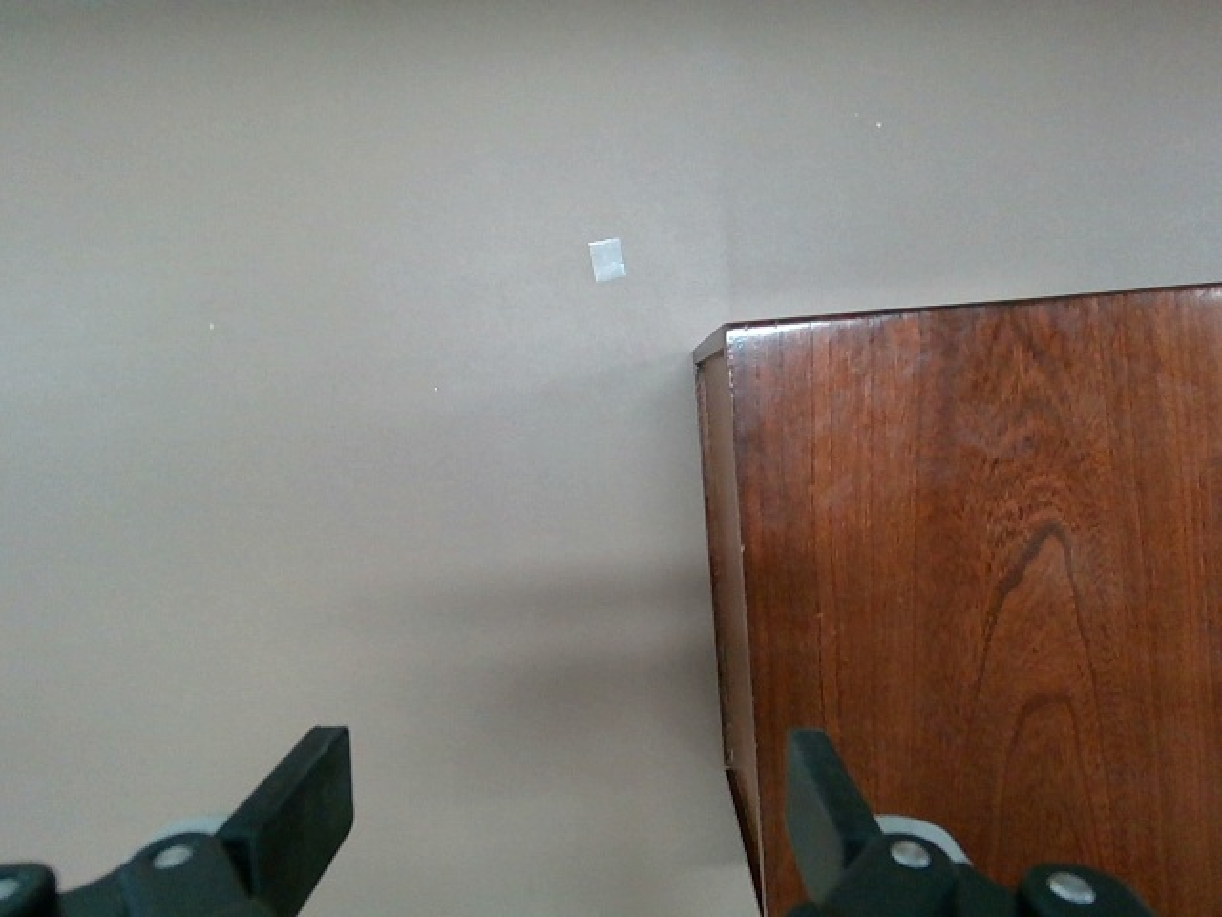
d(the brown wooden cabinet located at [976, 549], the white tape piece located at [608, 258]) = 34 cm
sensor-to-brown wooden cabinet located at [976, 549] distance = 37 cm
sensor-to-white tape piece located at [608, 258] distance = 57 cm
